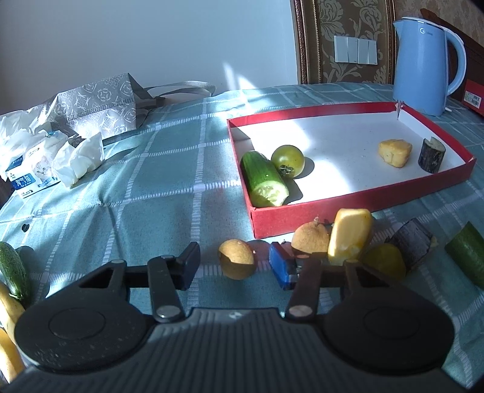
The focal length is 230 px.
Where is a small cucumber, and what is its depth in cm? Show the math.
Position in the image: (268, 190)
Endpoints: (245, 184), (279, 174)
Apparent span = sqrt((279 - 245)^2 + (184 - 174)^2) = 35 px
Real span: about 2.9 cm
Distance from the camera = focal length * real span / apparent span = 230 * 2.9 / 35 = 19.1 cm
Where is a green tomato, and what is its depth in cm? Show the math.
Position in the image: (288, 158)
Endpoints: (279, 146), (298, 174)
Apparent span = sqrt((298 - 279)^2 + (174 - 146)^2) = 34 px
Real span: about 3.3 cm
Distance from the camera = focal length * real span / apparent span = 230 * 3.3 / 34 = 22.3 cm
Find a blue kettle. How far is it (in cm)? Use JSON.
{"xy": [410, 90], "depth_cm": 36.1}
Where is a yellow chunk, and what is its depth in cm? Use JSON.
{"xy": [351, 227], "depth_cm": 12.8}
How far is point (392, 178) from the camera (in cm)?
20.7
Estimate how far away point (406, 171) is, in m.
0.213
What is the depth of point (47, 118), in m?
0.335
